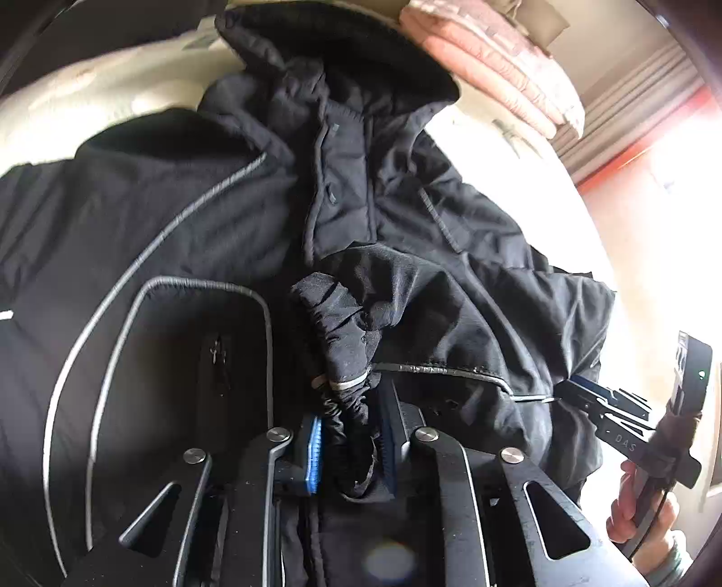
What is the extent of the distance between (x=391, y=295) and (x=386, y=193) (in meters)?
0.117

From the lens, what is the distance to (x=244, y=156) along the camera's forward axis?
15.5 cm

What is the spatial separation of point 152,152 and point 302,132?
4.40 inches

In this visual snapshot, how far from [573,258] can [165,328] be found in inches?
26.38

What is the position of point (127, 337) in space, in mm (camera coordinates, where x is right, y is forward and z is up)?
(-116, 106, -16)

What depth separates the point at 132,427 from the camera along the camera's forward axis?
0.308 ft

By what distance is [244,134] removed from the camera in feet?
0.476

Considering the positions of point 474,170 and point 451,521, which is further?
point 474,170

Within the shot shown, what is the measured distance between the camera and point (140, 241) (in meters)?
0.120

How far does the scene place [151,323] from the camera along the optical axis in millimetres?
114

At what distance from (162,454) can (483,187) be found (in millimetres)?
459

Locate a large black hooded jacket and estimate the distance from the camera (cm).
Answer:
(361, 217), 17.5 cm

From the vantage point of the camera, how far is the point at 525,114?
0.617 metres

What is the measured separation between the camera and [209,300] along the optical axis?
0.131 meters

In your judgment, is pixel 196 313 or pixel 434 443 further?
pixel 196 313

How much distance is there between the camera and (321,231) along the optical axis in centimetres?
15.9

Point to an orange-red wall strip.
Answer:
(631, 149)

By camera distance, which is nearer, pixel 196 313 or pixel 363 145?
pixel 196 313

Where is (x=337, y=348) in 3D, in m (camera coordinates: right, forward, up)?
(-0.007, 0.097, -0.015)
